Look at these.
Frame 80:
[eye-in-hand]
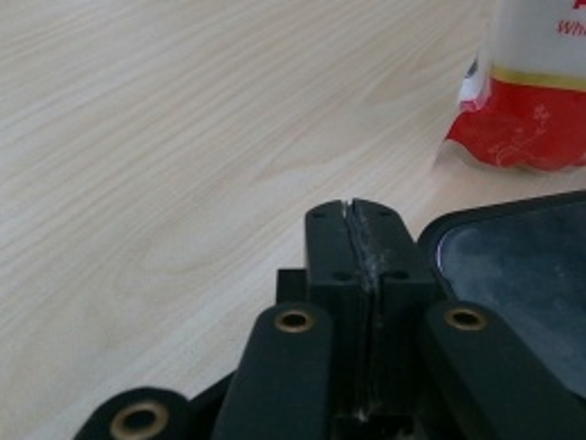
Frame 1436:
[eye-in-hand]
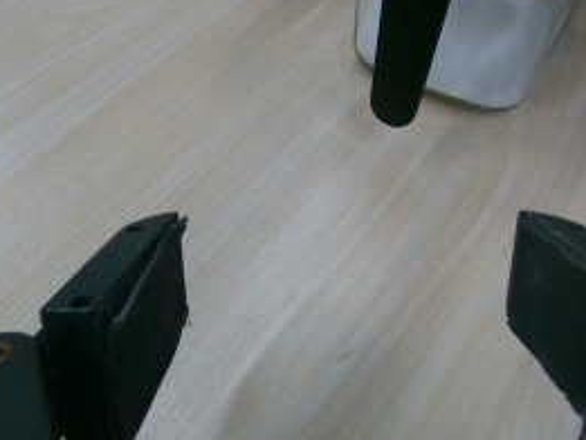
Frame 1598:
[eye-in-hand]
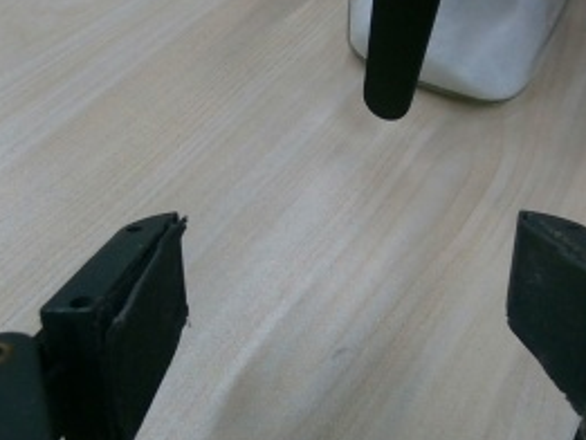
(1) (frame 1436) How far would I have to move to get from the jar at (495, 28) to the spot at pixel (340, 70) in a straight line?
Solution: about 6.6 cm
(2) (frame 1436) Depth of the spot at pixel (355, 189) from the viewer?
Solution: about 16.8 cm
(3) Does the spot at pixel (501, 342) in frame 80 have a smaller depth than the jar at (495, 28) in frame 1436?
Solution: yes
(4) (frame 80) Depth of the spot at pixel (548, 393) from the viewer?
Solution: about 5.8 cm
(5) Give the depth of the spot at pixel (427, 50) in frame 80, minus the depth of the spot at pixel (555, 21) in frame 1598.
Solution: 16.4 cm
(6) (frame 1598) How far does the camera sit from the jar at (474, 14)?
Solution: about 14.9 cm
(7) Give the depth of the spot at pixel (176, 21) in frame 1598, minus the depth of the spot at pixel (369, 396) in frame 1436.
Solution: 8.5 cm
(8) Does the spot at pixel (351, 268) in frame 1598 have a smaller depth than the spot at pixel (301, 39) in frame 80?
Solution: yes
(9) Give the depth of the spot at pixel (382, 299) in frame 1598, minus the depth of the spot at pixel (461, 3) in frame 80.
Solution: -21.8 cm
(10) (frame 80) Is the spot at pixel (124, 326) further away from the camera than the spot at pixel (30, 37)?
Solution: no
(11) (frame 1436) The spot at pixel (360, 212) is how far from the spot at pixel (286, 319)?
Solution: about 4.4 cm
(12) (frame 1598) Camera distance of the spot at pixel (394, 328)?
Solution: about 13.9 cm
